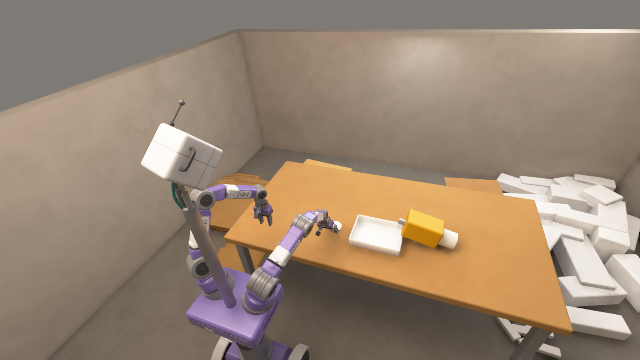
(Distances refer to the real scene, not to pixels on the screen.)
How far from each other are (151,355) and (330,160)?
2.839 m

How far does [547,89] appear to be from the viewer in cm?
281.5

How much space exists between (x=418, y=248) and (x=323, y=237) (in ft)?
1.988

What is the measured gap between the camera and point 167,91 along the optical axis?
277.5cm

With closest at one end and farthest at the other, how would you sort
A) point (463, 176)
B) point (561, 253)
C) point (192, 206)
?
point (192, 206), point (561, 253), point (463, 176)

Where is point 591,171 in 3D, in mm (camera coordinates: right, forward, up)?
(2845, 3095, 89)

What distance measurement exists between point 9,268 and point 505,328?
3346mm

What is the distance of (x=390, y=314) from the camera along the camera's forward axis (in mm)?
2283

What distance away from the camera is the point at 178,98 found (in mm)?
2907

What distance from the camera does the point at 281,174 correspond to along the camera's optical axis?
2.588 meters

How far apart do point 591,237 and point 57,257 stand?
4.241 meters

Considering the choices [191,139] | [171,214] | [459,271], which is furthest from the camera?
[171,214]

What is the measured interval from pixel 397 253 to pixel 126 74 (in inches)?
97.74

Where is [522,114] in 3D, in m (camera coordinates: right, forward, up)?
(2.067, 3.014, 0.669)

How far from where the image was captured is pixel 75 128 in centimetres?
210.5

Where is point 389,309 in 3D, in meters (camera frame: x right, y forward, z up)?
(0.545, 2.316, -1.015)

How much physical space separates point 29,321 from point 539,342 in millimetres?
3206

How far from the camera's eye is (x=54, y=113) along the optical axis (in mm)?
1973

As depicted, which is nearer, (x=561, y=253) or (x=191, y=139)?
(x=191, y=139)

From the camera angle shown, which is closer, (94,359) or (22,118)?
(22,118)

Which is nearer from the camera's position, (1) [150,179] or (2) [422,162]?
(1) [150,179]

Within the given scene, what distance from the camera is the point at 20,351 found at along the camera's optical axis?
201.2cm

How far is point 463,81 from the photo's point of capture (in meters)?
3.031
